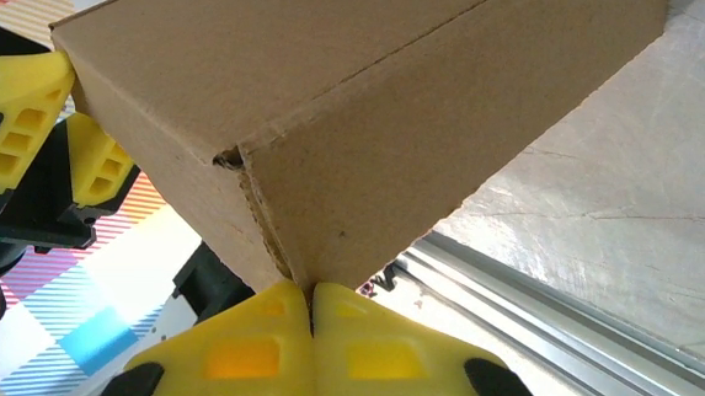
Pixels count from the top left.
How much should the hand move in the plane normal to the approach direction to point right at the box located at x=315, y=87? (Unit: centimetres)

0.0 cm to the right / 3.8 cm up

